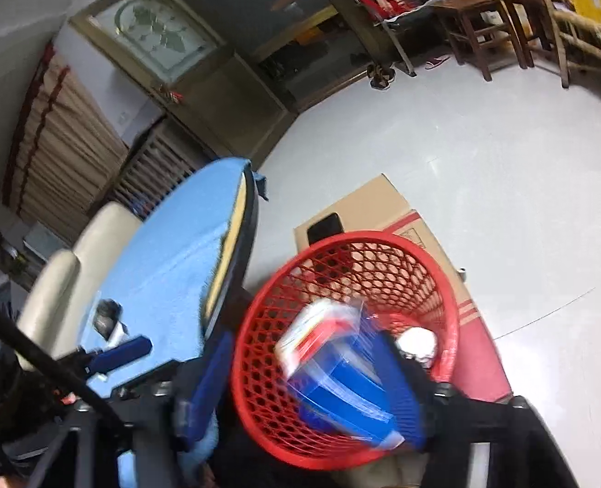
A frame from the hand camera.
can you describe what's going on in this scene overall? a gripper with blue fingers is over a red plastic basket that has a blue, white and red package in it. the basket is by some flattened-looking cardboard on a pale floor, next to a surface covered in light blue cloth. there are wooden stools and a doorway in the background.
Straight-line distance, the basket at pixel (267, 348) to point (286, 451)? 0.141 meters.
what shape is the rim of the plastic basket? round
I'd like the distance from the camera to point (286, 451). 0.190 meters.
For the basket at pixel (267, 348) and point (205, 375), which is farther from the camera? The basket at pixel (267, 348).
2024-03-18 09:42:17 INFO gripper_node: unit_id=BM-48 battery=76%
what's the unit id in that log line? BM-48
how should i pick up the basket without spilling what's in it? hold it by the rim and keep it level
